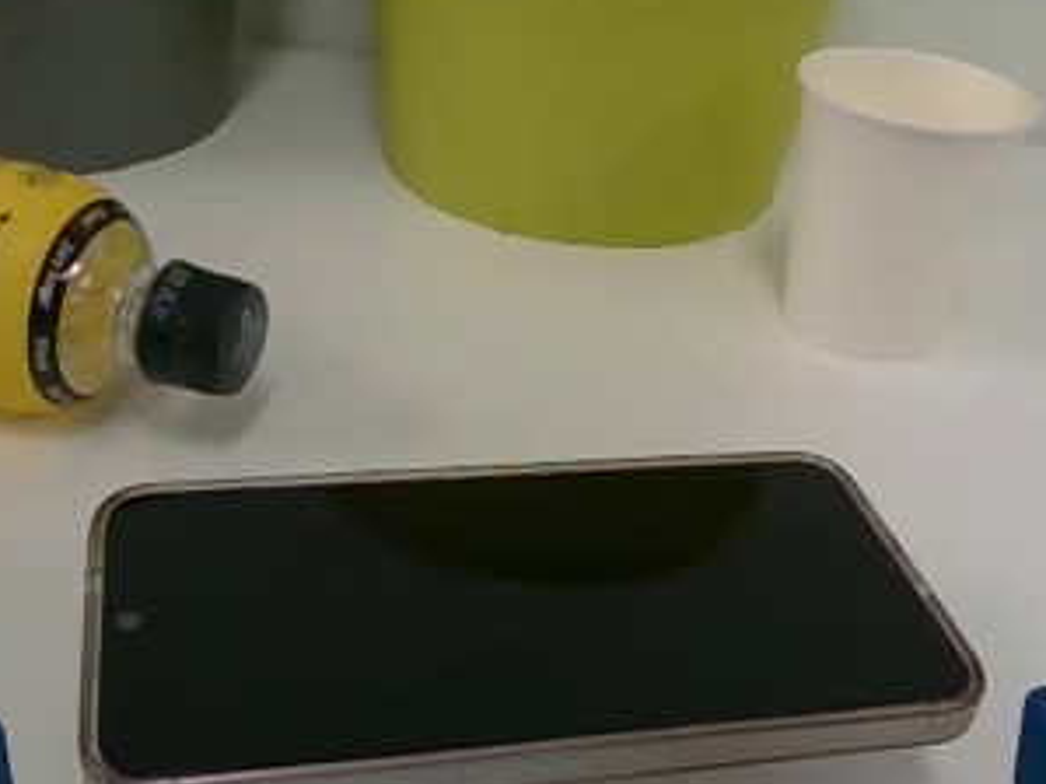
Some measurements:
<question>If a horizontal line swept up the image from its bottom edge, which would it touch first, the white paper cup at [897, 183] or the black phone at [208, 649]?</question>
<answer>the black phone</answer>
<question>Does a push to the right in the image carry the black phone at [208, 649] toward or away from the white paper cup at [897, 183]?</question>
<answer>toward</answer>
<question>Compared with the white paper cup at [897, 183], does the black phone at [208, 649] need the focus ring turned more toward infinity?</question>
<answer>no</answer>
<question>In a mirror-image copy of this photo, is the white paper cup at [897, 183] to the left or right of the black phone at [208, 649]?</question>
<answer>left</answer>
